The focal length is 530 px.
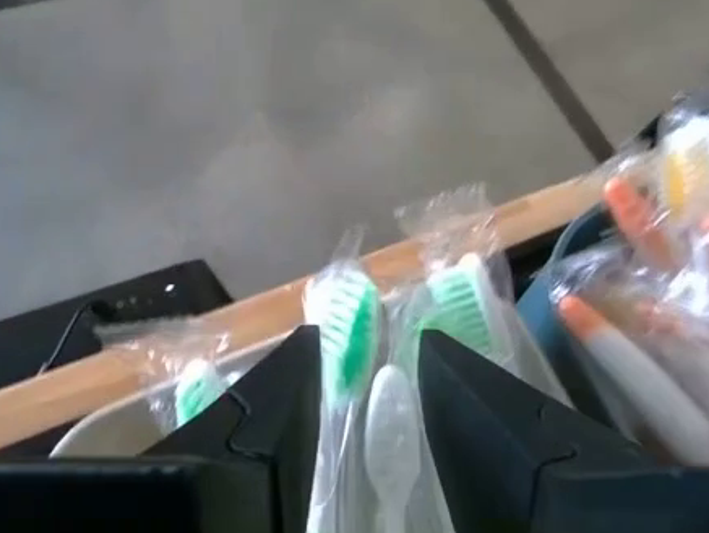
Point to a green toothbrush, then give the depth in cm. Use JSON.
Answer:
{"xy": [346, 398], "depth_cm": 13.3}

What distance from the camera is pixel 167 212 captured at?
1193 mm

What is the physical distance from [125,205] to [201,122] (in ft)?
0.935

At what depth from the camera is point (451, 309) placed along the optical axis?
134 mm

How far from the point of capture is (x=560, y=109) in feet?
4.779

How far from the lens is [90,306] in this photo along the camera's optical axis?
0.576m

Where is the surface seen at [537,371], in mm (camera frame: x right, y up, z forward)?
(48, -27, 140)

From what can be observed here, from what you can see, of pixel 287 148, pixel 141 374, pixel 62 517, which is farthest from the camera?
pixel 287 148

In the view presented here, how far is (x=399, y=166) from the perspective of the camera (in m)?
1.322

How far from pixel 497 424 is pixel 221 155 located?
128.0cm

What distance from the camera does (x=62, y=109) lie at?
1.256m

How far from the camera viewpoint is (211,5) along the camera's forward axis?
1.437 metres

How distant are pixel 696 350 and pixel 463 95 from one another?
1.393 metres

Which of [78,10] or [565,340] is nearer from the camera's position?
[565,340]

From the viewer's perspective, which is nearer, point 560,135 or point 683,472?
point 683,472

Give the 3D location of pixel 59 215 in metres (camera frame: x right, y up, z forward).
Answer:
(-0.673, 0.117, 1.154)

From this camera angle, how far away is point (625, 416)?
0.144 meters

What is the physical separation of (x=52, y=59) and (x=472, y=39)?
3.733 feet
